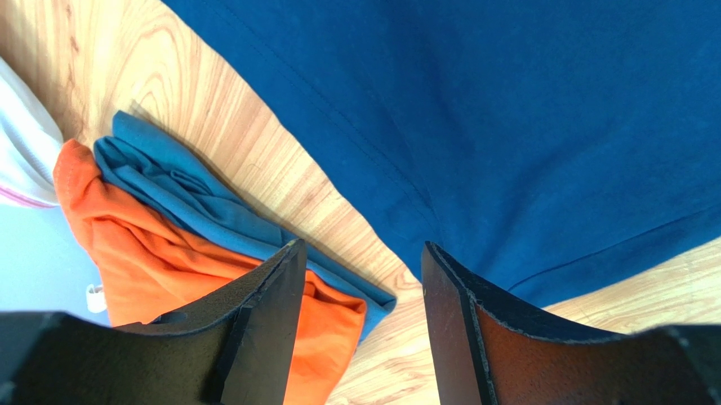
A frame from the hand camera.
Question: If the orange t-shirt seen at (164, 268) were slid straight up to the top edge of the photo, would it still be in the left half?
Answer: yes

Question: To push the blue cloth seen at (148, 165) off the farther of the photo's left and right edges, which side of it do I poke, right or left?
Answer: left

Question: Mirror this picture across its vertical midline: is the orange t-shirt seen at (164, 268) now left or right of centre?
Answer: right

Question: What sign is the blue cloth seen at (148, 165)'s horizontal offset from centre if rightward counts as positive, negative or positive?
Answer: negative

